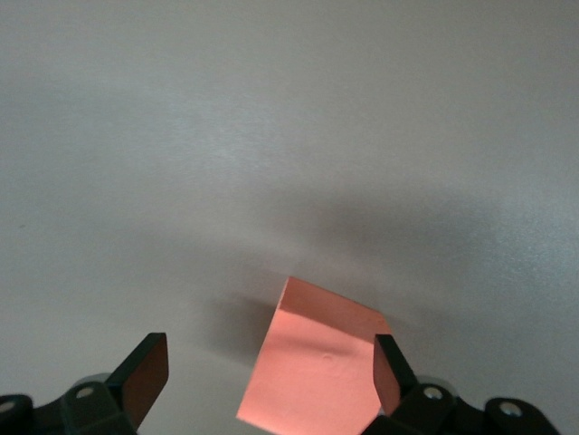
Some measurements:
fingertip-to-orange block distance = 2.5 cm
